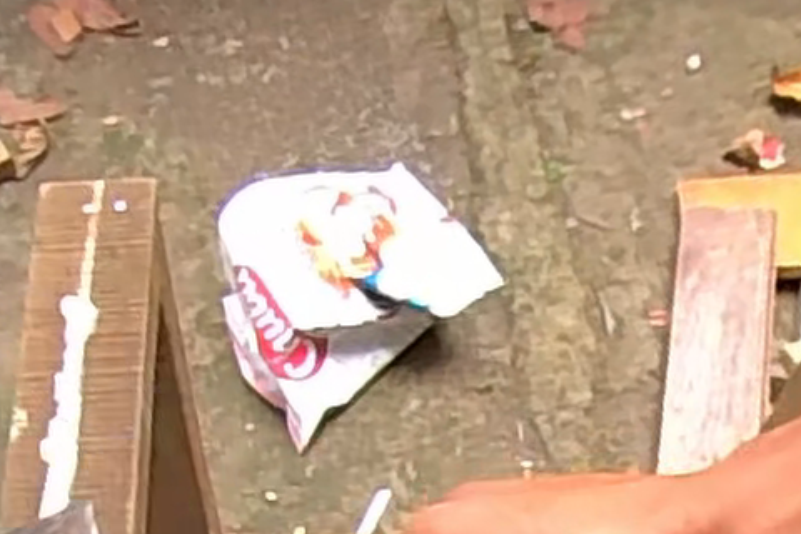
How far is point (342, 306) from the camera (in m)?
1.054
